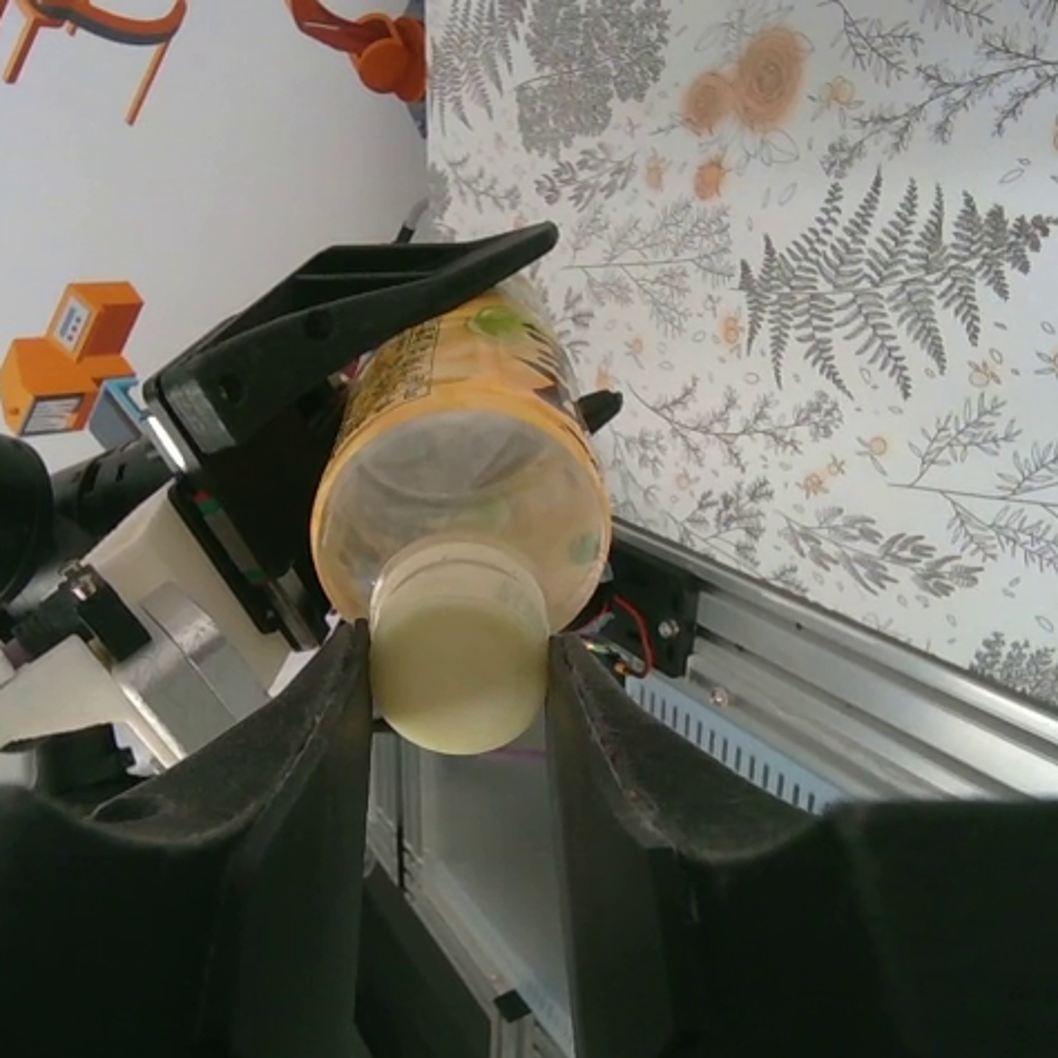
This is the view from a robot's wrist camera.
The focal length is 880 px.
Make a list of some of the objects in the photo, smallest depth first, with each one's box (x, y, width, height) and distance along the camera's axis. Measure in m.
orange box: [47, 281, 96, 81], 0.702 m
orange headphones: [286, 0, 140, 103], 0.761 m

